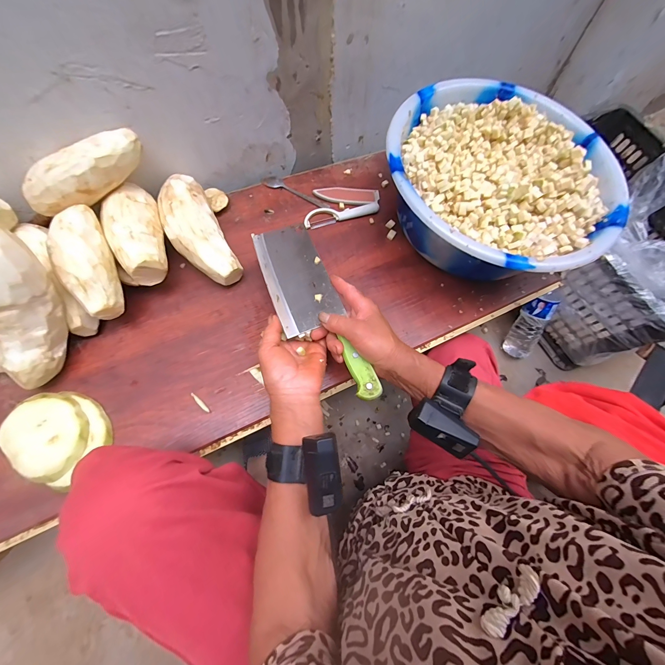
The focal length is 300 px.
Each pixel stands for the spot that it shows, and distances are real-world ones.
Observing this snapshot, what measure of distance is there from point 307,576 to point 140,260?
1.311 feet

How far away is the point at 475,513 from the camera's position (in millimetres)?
291

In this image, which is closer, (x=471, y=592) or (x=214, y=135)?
(x=471, y=592)

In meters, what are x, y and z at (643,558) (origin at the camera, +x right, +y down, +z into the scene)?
(0.190, 0.138, 0.183)

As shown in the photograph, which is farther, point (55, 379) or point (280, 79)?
point (280, 79)

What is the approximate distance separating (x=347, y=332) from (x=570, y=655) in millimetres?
278

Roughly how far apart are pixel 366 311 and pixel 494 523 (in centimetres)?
24.3

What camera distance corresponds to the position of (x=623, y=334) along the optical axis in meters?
0.575

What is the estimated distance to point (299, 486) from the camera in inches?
11.80

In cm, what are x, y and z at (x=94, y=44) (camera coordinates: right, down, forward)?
(-26.6, -32.2, 33.4)

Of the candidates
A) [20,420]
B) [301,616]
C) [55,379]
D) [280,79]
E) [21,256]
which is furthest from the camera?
[280,79]

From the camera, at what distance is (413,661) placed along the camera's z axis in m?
0.189

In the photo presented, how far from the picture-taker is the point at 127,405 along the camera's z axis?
1.308 ft

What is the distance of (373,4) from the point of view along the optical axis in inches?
16.96

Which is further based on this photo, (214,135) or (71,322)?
(214,135)

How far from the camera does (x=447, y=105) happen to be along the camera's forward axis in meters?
0.498

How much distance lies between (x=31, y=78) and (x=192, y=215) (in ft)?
0.656

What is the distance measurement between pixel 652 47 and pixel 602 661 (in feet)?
3.281

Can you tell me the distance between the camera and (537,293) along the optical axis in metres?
0.528

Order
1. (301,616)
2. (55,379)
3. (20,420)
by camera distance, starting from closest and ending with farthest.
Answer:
(301,616)
(20,420)
(55,379)

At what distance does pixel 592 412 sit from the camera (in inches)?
18.21

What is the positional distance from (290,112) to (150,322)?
406 millimetres

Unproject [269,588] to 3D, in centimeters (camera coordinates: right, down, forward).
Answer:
(-5.4, 22.2, 25.9)
